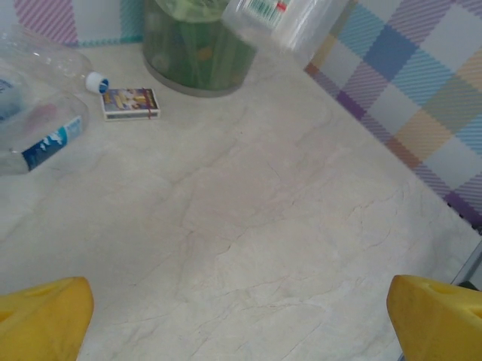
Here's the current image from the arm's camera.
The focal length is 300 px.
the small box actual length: 85 mm
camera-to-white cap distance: 449 mm
